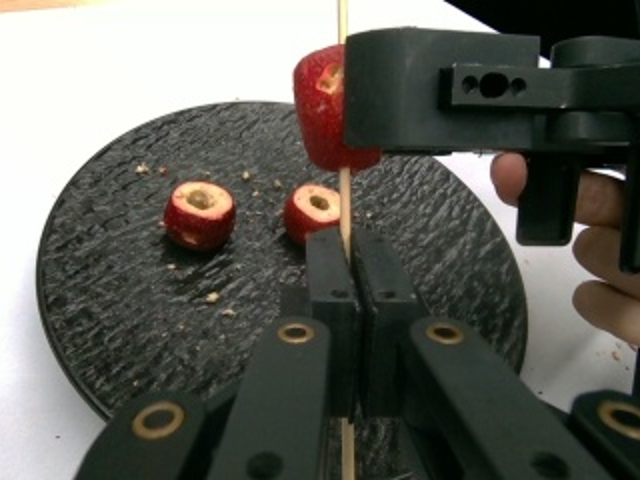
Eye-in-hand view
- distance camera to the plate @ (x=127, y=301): 16.2 centimeters
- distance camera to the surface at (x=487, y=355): 6.6 centimeters
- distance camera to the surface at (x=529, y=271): 24.2 centimeters
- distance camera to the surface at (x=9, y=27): 30.1 centimeters
